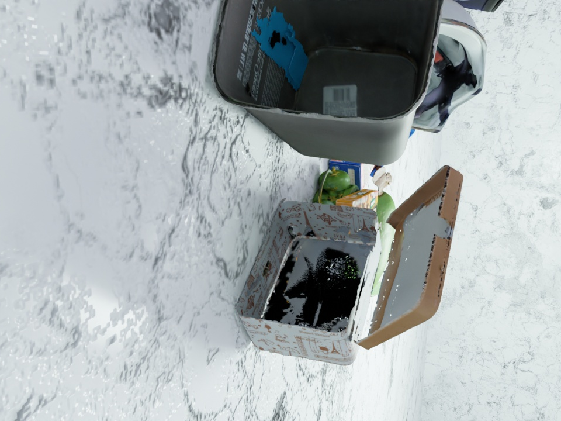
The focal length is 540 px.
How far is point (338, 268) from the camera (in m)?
0.530
